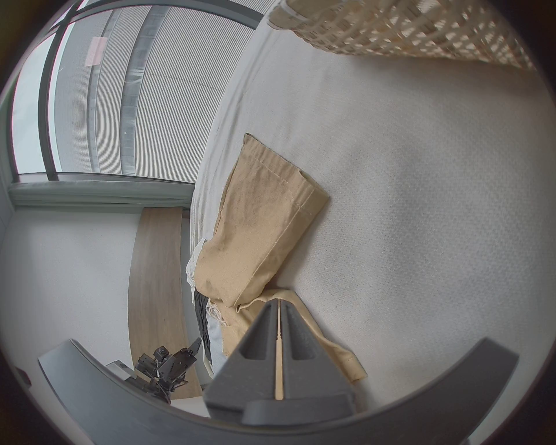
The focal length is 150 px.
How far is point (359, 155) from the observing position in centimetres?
9.1

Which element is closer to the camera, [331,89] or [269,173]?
[331,89]

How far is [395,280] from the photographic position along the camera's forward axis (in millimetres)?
71

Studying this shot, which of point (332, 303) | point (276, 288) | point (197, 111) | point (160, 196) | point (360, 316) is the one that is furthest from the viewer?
point (160, 196)

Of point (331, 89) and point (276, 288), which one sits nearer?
point (331, 89)

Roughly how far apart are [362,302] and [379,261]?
3.1 cm

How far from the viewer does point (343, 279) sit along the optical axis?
10.2cm

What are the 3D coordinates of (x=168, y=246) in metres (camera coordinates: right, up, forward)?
(-0.872, -0.187, 1.037)

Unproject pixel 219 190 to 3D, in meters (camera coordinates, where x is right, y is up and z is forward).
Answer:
(-0.169, 0.095, 0.413)

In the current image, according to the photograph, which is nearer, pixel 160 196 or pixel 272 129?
pixel 272 129

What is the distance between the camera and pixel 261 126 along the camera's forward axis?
0.726ft

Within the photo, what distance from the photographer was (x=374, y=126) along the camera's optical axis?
80mm

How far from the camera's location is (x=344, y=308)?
99mm

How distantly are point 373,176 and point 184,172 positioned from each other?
1454 millimetres

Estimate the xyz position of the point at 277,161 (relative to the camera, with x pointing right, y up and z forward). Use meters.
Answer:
(0.000, 0.073, 0.170)

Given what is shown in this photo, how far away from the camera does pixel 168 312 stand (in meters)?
0.752

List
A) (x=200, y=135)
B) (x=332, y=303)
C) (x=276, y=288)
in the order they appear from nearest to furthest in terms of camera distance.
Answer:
(x=332, y=303), (x=276, y=288), (x=200, y=135)

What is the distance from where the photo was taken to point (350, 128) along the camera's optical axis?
96mm

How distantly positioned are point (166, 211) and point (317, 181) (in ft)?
5.057

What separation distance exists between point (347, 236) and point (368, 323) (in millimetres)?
63

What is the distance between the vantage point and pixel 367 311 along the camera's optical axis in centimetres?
8.3

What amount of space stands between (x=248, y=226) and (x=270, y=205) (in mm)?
63

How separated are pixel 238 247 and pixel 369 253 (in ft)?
0.674
